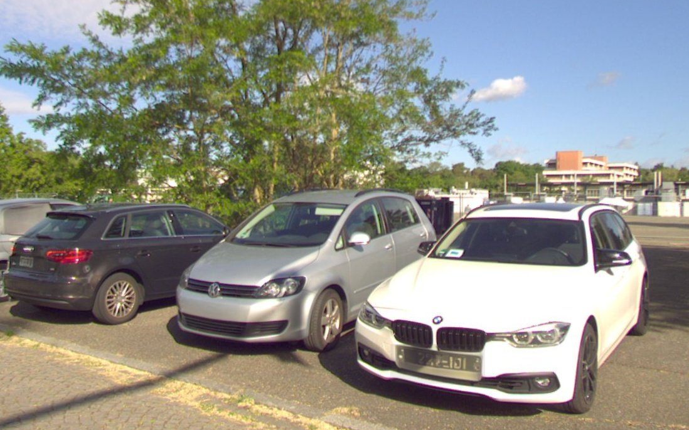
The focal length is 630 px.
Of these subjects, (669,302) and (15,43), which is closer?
(669,302)

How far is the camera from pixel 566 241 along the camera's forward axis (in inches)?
290

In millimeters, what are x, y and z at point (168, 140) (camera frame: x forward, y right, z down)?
(14789, -4247, -1754)

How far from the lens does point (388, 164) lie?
688 inches

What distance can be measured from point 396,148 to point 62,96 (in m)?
10.2

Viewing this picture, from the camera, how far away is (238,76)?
15684mm

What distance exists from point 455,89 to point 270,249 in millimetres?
13732

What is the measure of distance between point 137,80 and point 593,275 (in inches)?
414

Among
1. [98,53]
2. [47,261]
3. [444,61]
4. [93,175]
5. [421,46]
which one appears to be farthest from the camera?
[444,61]

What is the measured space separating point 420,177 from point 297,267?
46.8 feet

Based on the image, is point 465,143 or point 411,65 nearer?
point 465,143

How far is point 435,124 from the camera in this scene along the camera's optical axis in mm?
17447

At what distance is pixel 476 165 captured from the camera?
17.3 m

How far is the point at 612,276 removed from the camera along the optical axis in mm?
5262

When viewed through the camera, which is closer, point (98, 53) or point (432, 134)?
point (98, 53)

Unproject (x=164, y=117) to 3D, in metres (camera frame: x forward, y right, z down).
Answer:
(14.97, -4.40, -2.33)

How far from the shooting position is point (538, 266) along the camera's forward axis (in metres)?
5.24

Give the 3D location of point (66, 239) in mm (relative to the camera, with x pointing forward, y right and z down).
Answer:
(7165, -3262, 282)

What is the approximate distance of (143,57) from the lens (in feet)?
45.0

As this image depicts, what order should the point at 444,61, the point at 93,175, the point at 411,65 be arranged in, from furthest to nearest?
the point at 411,65 → the point at 444,61 → the point at 93,175

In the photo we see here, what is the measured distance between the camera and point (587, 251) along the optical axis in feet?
20.8

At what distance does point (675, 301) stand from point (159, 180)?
9.04 metres

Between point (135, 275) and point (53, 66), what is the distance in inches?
298
